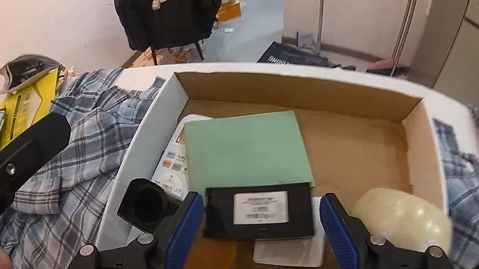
Assuming x increases rightward, does the cardboard box @ 365,137 have a larger x-coordinate than the image's centre pixel? -> Yes
Sweeping sideways from the photo's centre, which direction gets you to the cardboard box @ 365,137 before you hit the edge, right or left? -> Right
